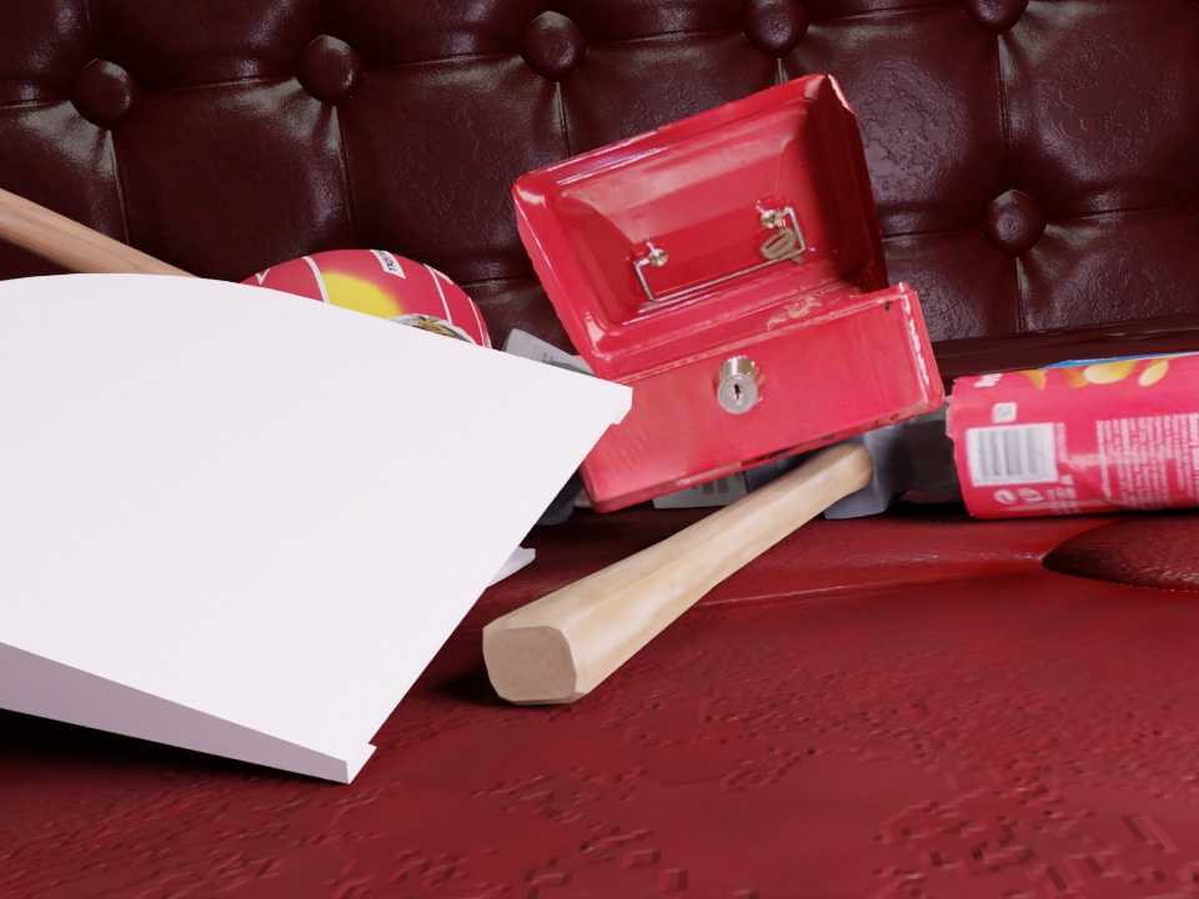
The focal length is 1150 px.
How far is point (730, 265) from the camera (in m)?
0.43
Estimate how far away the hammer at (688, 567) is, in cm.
47.2
